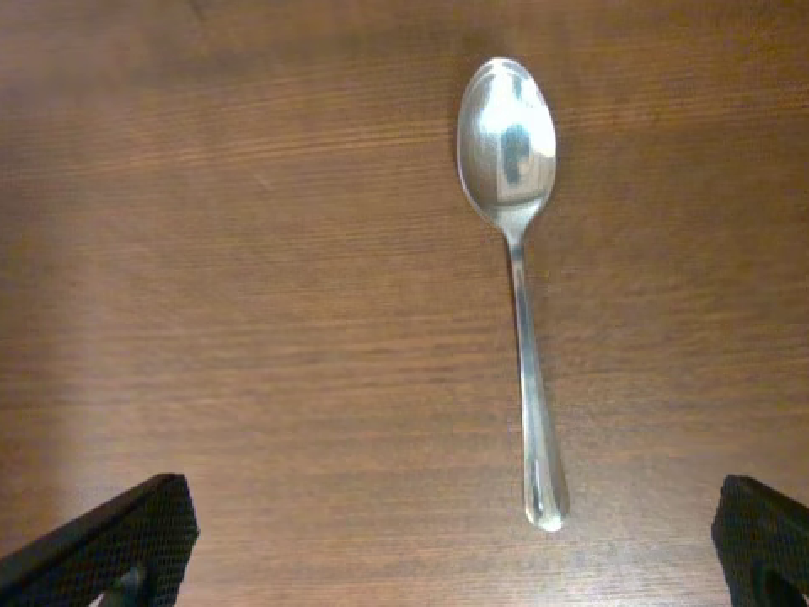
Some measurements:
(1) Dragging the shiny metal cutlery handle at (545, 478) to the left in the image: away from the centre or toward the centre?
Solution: toward the centre
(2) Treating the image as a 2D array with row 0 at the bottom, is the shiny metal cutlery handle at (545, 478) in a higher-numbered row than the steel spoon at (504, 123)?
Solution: no
